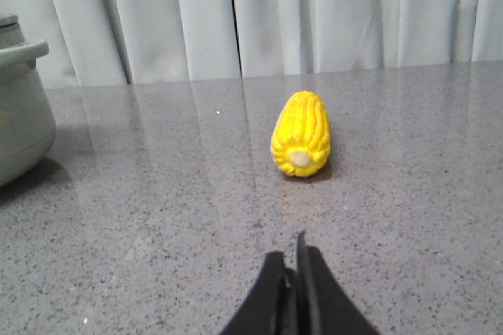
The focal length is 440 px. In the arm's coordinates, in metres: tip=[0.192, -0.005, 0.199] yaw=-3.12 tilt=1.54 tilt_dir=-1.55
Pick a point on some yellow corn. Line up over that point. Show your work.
Yellow corn: at (301, 136)
Going straight down, the gripper lands: below the image
Gap right in the image ≈ 0.003 m
Gap up in the image ≈ 0.246 m
Image right, in the arm's axes = (cos(yaw), sin(yaw)) = (cos(-3.12), sin(-3.12)) = (-1.000, -0.022)
Image up, in the arm's axes = (-sin(yaw), cos(yaw)) = (0.022, -1.000)
Move = gap right · image right + gap up · image up = 0.003 · (-1.000, -0.022) + 0.246 · (0.022, -1.000) = (0.002, -0.246) m
New position = tip + move = (0.192, -0.005) + (0.002, -0.246) = (0.194, -0.251) m
Length of the move = √(0.002² + (-0.246)²) = 0.246 m
Lined up to begin with (within 0.02 m)? 0.246 ≥ 0.02, so no
